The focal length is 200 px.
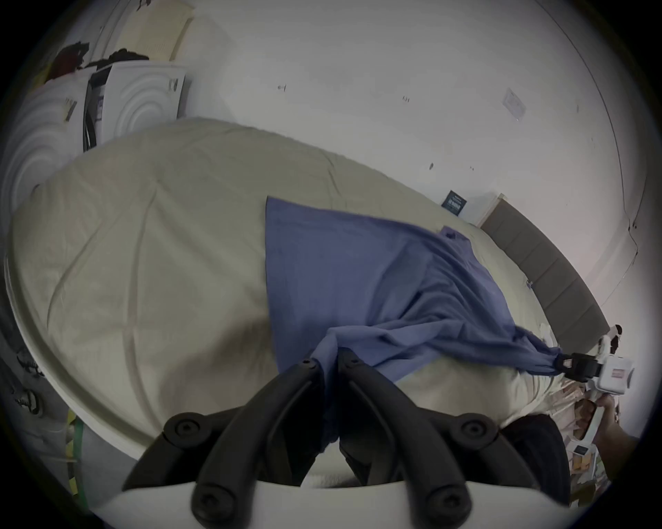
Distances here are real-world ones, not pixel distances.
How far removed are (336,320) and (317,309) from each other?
0.023 metres

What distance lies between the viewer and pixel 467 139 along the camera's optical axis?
0.860m

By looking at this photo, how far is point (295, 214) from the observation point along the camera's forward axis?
1.000ft

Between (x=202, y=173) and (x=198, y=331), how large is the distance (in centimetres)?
32.5

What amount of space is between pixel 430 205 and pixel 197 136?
1.040 metres

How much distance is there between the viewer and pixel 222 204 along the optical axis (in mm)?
262

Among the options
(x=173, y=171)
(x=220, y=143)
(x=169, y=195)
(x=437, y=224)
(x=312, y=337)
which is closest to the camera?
(x=312, y=337)

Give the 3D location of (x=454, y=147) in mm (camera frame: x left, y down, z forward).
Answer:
(-758, -729, 909)

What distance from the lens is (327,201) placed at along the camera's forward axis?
1.294 ft

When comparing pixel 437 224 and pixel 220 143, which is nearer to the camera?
pixel 220 143

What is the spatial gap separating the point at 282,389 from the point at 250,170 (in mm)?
436

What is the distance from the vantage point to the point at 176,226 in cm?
19.7

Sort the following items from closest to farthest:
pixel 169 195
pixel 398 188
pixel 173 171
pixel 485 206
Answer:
pixel 169 195
pixel 173 171
pixel 398 188
pixel 485 206

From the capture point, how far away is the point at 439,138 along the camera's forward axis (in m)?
0.889

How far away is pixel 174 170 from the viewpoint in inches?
10.89

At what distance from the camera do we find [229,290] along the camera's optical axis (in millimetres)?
175

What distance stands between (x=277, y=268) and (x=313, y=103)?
1050 millimetres

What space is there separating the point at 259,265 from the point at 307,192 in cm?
23.6

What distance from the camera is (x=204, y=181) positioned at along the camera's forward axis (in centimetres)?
28.7

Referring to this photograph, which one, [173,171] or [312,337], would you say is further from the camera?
[173,171]

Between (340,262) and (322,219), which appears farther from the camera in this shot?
(322,219)

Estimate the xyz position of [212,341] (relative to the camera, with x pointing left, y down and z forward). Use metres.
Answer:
(0.098, 0.064, 0.135)

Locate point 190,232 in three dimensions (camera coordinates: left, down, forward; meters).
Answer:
(0.175, -0.041, 0.202)
